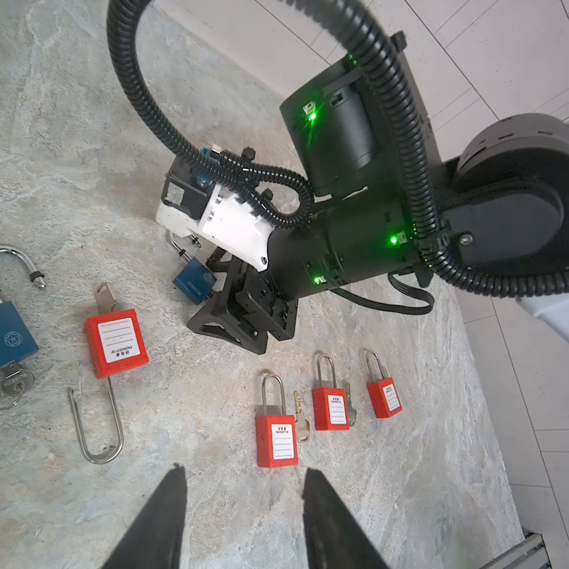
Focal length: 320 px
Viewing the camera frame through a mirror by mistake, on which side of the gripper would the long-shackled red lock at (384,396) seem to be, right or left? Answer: left
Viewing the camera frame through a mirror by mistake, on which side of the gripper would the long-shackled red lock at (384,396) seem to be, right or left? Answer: left
